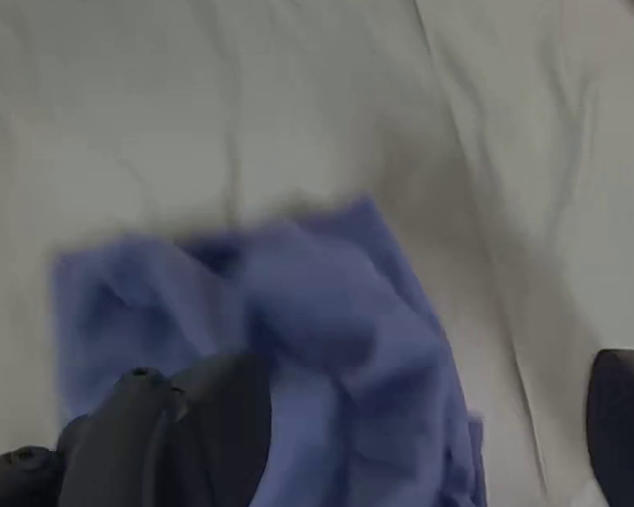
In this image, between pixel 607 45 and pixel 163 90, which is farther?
pixel 607 45

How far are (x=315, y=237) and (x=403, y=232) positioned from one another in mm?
67

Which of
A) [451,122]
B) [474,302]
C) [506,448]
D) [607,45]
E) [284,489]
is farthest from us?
[607,45]

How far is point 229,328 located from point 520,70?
0.36 meters

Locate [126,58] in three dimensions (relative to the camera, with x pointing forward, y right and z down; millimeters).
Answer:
(310, -149, -136)

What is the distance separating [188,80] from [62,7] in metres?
0.14

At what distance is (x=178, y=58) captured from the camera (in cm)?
31.9

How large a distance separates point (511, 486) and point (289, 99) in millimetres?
303

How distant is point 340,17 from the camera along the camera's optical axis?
37.0cm

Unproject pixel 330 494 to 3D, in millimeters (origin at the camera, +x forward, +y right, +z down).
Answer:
(232, 1, 130)

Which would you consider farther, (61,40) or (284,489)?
(61,40)

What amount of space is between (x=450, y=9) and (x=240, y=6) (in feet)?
0.71

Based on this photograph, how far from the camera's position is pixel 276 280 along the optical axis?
0.803ft

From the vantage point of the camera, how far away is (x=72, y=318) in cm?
23.8

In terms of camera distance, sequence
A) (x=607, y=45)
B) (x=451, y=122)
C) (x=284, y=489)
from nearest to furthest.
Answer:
(x=284, y=489)
(x=451, y=122)
(x=607, y=45)

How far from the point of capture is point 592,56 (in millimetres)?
443

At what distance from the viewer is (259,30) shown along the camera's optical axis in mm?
345

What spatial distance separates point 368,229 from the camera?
0.28 meters

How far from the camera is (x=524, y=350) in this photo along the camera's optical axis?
11.35 inches

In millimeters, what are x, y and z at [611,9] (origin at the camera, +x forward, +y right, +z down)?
(515, 430, -356)

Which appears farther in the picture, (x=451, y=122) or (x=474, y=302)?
(x=451, y=122)

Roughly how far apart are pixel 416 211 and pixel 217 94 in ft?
0.54

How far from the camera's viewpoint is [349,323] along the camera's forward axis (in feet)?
0.79
